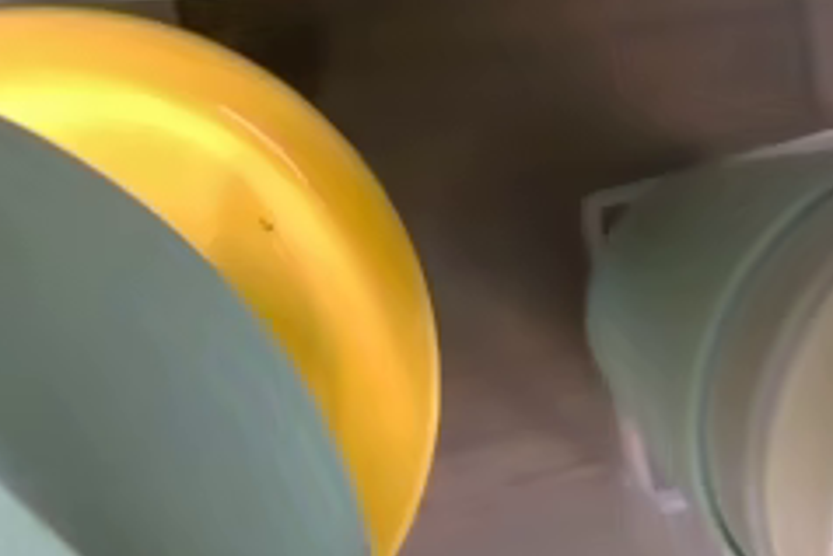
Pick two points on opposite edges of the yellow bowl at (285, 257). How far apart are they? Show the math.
Physical size ≈ 9.0 cm
Opposite edges: (7, 12), (436, 429)
Size in the image = sqrt((436 - 7)^2 + (429 - 12)^2) = 598 px
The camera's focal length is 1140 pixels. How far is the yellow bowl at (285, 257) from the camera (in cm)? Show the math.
Depth = focal length * physical size / size in the image = 1140 * 9.0 / 598 = 17.2 cm
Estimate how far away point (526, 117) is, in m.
0.247
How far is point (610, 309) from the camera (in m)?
0.230
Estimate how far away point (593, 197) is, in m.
0.252
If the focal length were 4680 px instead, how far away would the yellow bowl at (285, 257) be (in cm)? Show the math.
Depth = focal length * physical size / size in the image = 4680 * 9.0 / 598 = 70.4 cm
